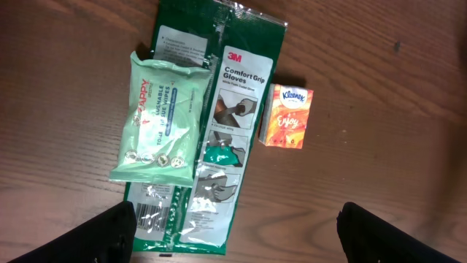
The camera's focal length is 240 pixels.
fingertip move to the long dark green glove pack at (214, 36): Left: 22 mm / up: 53 mm / forward: 198 mm
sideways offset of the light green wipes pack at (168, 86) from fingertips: Left: 64 mm
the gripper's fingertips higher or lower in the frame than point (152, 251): Higher
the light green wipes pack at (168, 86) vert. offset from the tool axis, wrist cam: Up: 12 mm
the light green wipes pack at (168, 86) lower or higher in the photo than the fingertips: Higher
